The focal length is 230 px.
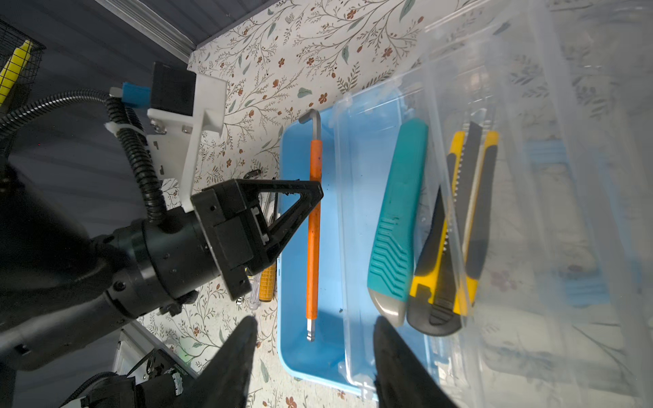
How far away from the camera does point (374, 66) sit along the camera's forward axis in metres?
0.326

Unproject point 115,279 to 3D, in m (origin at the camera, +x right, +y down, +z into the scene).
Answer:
(-0.117, 0.045, 0.134)

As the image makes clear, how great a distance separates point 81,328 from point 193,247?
2.67 inches

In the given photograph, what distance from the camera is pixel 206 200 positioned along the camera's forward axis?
0.443ft

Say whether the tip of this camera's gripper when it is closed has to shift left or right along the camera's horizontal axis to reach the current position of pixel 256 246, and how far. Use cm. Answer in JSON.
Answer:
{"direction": "left", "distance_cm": 3.9}

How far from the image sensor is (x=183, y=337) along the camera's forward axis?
1.504ft

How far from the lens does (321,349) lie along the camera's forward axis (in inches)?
10.48

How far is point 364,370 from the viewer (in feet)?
0.605

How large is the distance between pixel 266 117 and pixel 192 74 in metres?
0.293

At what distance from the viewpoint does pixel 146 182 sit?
0.459ft

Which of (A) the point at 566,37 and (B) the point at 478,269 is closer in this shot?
(B) the point at 478,269

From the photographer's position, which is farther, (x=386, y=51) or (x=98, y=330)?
(x=386, y=51)

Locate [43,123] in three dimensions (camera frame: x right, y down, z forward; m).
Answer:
(-0.576, -0.150, 0.484)

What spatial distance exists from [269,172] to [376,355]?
0.350 meters

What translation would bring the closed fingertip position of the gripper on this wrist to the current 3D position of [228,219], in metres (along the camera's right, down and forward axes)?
(-0.054, -0.038, 0.051)

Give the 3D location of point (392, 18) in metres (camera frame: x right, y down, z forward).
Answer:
(0.111, -0.238, 0.323)

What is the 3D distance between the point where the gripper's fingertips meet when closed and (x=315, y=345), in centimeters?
21.1

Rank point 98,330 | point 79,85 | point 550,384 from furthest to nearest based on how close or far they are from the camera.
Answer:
point 79,85 > point 550,384 > point 98,330

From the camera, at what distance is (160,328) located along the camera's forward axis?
20.12 inches

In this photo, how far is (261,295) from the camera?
33.9 centimetres

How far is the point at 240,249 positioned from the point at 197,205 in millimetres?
36

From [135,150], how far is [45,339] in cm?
10.4

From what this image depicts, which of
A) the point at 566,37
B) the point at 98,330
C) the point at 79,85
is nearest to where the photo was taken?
the point at 98,330

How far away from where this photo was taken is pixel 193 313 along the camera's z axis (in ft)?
1.491

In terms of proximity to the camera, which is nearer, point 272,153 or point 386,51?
point 386,51

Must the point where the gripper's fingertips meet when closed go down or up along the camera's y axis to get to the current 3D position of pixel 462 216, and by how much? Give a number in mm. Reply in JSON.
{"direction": "up", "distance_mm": 39}

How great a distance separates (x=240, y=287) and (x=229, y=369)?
78 millimetres
